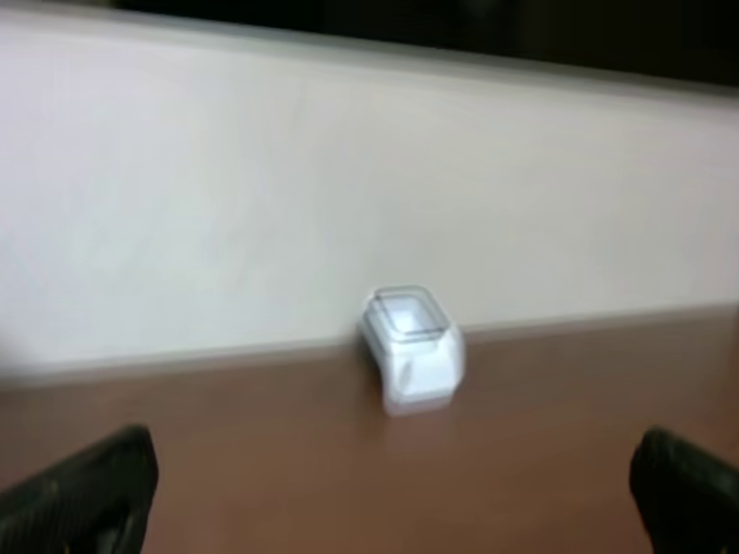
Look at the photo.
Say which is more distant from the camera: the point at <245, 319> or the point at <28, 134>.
the point at <245, 319>
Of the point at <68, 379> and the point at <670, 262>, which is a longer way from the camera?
the point at <670, 262>
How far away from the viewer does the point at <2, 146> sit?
roughly 49.4 cm
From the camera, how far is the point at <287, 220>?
roughly 60.8 cm
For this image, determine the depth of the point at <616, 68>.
roughly 73.6 cm
